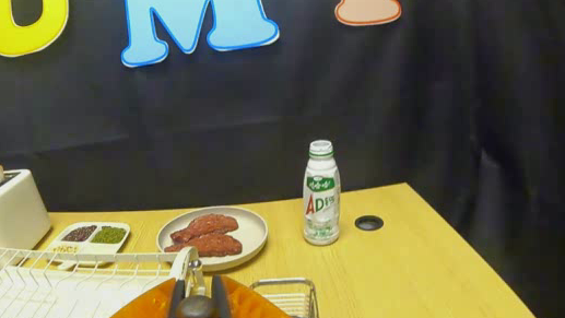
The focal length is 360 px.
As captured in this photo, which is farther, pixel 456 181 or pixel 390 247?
pixel 456 181

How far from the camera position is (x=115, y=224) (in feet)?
2.17

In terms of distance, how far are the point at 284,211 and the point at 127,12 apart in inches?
22.96

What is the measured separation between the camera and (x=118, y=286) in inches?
18.69

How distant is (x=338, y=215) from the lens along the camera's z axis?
593mm

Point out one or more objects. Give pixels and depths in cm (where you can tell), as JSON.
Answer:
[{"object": "spoon", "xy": [198, 313]}, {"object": "small wire basket", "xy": [290, 301]}, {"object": "white wire dish rack", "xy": [15, 299]}, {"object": "small bottle", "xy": [321, 193], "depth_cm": 56.0}]

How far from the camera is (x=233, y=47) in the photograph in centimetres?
67.5

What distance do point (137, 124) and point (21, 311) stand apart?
19.44 inches

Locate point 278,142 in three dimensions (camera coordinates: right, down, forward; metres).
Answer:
(-0.008, -0.039, 0.753)

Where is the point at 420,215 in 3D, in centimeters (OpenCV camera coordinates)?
(28.0, 13.0, 67.3)

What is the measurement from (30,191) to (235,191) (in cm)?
43.9

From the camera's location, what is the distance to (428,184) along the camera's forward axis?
33.72 inches

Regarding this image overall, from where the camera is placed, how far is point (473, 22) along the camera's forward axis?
73.2 cm

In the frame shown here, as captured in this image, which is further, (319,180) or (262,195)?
(262,195)

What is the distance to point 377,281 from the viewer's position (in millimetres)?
492

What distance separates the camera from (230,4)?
0.65 meters

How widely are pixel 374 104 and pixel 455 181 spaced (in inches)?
13.75

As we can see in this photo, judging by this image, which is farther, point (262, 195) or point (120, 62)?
point (262, 195)
